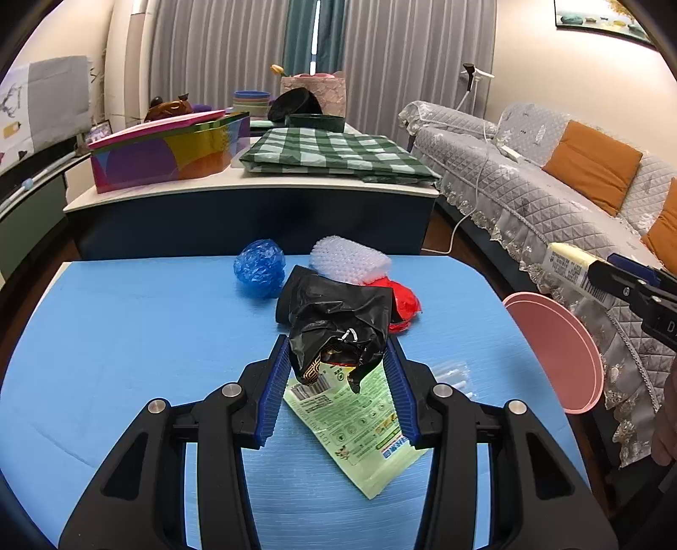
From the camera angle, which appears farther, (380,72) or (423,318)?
(380,72)

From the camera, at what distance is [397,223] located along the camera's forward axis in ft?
1.108

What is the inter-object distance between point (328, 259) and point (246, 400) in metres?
0.224

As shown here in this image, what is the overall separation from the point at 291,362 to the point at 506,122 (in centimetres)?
208.5

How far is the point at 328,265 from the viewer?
0.286 meters

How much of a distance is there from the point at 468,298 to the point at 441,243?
0.789m

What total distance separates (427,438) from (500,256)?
3.109ft

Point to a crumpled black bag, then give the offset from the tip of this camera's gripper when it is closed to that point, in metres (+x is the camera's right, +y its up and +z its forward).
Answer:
(339, 326), offset (0.000, 0.012, -0.015)

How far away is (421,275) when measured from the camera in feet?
1.108

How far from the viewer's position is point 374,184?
311 mm

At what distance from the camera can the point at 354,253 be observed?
11.09 inches

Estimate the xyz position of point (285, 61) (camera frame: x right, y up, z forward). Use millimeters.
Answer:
(-399, 1599, 1427)

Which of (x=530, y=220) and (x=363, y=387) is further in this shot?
(x=530, y=220)

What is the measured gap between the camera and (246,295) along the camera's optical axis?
280 millimetres

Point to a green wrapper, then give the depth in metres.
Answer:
(360, 419), 0.163 metres

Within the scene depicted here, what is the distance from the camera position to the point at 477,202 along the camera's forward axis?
921 millimetres

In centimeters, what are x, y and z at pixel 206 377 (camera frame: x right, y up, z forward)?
(-11.7, -8.9, 19.7)

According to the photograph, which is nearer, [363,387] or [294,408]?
[294,408]

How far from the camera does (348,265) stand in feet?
0.891
